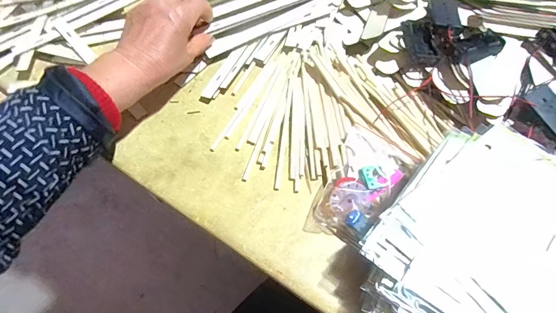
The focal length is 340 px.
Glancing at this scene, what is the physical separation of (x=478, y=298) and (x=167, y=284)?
94.0cm

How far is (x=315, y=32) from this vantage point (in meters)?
0.46

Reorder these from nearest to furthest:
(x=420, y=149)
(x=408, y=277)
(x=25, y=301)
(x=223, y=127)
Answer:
1. (x=408, y=277)
2. (x=420, y=149)
3. (x=223, y=127)
4. (x=25, y=301)

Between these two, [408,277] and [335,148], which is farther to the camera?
[335,148]

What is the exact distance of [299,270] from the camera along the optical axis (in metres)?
0.32

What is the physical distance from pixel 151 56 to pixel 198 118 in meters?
0.09

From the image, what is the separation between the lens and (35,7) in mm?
484

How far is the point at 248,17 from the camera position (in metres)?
0.45

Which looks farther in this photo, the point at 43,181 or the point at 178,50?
the point at 178,50

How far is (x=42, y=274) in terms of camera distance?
101.3cm

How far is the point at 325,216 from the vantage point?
0.34m

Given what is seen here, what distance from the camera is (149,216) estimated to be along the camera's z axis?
1114 mm

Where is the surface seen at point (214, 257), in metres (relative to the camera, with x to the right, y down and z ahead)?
(-0.191, 0.301, 1.009)

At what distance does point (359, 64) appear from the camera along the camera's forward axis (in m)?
0.42

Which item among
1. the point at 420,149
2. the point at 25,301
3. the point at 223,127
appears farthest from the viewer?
the point at 25,301

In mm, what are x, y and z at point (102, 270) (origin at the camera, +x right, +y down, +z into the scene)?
(-539, 350, 1035)

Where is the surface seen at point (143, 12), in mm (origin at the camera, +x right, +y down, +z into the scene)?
(-141, -151, 355)

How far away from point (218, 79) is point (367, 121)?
19.0 cm

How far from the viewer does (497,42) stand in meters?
0.38

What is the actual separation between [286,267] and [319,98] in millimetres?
195

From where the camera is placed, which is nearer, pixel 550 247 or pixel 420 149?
pixel 550 247

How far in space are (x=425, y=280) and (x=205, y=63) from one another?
354 mm

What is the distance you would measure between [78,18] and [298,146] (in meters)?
0.35
